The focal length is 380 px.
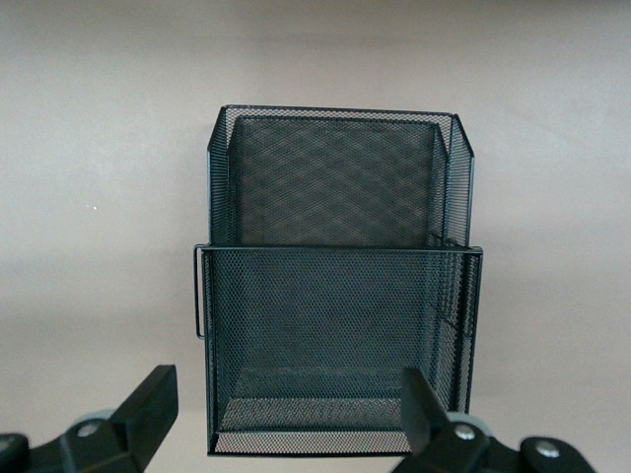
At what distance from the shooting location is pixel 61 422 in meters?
0.505

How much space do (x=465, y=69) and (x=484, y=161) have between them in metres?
0.113

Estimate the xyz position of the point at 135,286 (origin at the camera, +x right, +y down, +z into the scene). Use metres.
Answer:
(-0.232, 0.061, 0.483)

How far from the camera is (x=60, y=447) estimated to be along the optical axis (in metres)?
0.100

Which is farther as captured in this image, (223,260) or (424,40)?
(424,40)

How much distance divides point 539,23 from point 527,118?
4.38 inches

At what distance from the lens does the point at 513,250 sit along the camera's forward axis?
19.34 inches

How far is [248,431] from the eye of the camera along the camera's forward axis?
0.378 m

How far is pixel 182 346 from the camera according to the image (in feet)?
1.641

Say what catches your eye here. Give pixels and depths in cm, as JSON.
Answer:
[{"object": "basket", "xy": [334, 297], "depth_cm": 47.8}]

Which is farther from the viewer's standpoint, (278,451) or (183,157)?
(183,157)

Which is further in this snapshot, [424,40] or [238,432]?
[424,40]

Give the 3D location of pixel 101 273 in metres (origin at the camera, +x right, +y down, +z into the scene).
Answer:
(-0.274, 0.045, 0.479)

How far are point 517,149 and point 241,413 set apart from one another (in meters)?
0.450

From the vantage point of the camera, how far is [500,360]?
0.513 metres

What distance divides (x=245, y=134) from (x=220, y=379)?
280 millimetres

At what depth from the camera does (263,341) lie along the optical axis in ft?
1.575

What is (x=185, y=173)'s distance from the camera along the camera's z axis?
1.526ft
